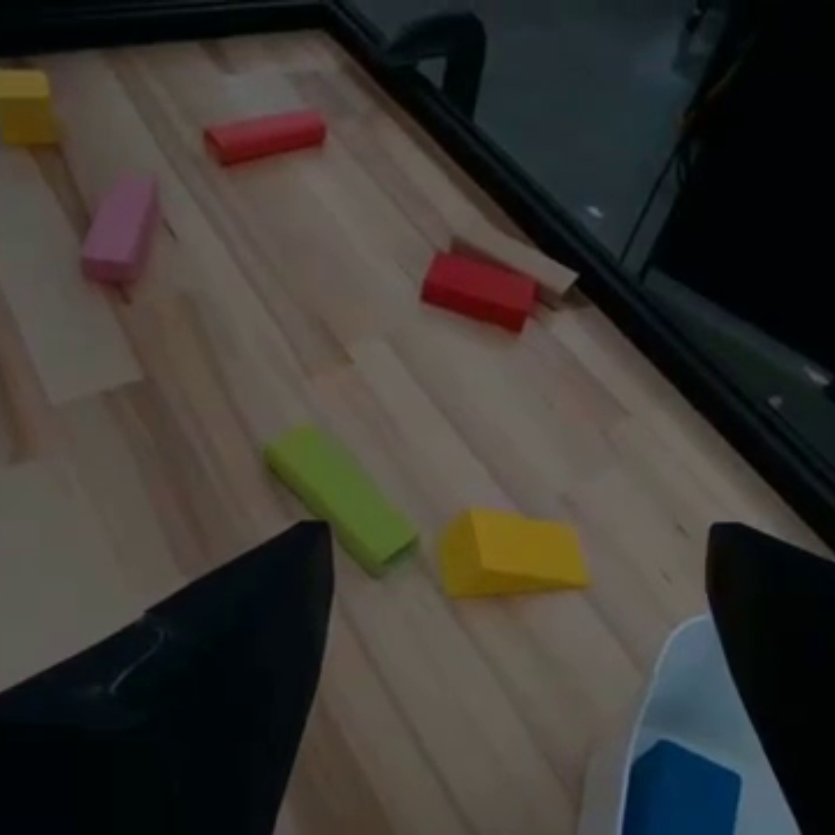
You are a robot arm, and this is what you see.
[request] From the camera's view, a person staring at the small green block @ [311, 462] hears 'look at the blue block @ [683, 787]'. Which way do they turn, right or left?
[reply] right
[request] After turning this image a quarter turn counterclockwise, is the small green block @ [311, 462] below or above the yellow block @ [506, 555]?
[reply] below
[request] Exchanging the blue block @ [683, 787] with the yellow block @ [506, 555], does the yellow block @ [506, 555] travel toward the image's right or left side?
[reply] right
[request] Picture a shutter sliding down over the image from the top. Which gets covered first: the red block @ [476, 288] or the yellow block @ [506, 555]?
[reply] the red block
